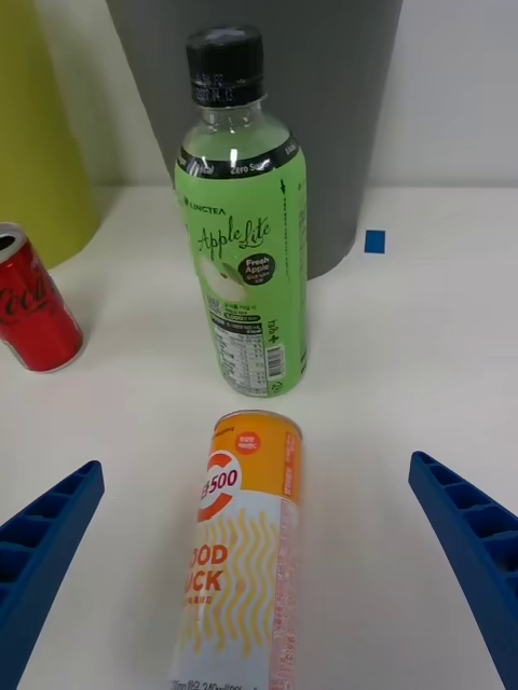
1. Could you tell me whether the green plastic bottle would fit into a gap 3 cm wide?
no
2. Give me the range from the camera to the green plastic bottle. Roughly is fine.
19 cm
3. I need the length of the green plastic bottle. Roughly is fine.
20 cm
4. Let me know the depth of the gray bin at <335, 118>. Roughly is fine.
27 cm
